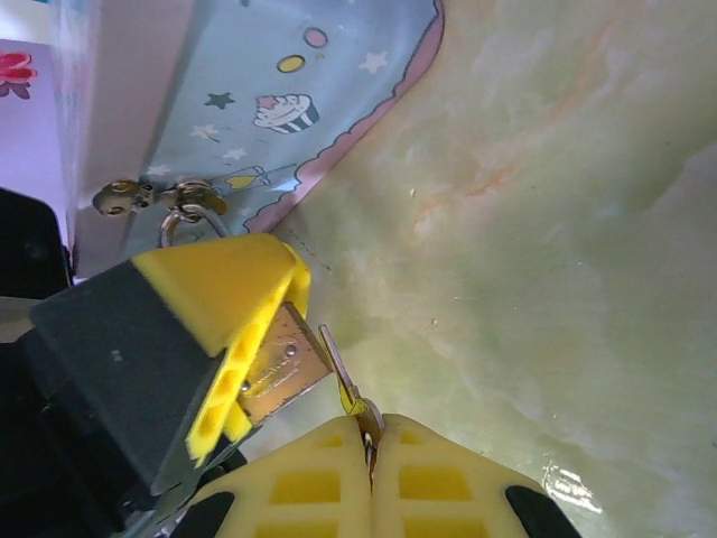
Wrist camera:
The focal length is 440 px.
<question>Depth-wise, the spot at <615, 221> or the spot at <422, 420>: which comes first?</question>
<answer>The spot at <615, 221> sits closer.</answer>
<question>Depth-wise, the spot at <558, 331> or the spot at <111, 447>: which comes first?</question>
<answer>The spot at <558, 331> sits closer.</answer>
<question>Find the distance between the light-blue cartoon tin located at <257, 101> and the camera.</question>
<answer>Roughly 10.7 cm from the viewpoint.</answer>
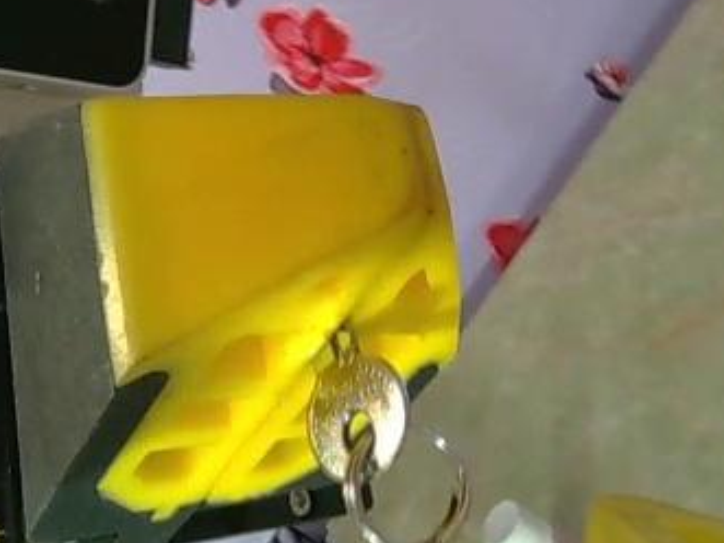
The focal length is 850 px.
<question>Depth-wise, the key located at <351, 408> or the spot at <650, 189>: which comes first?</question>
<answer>The key located at <351, 408> sits closer.</answer>
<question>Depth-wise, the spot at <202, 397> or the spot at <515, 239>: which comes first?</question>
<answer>The spot at <202, 397> sits closer.</answer>
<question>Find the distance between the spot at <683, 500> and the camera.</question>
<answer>Roughly 42.3 cm from the viewpoint.</answer>
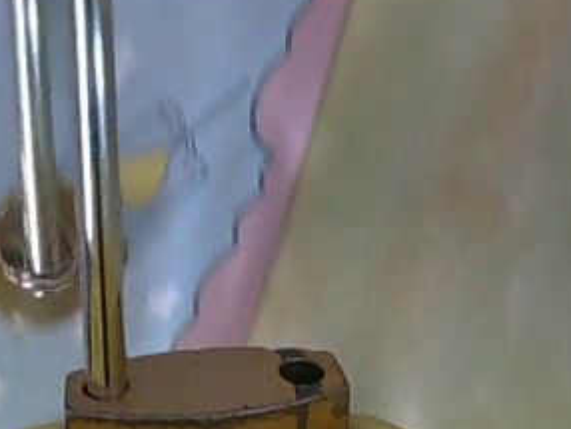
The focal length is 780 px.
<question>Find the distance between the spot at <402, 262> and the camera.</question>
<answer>Roughly 10.8 cm from the viewpoint.</answer>
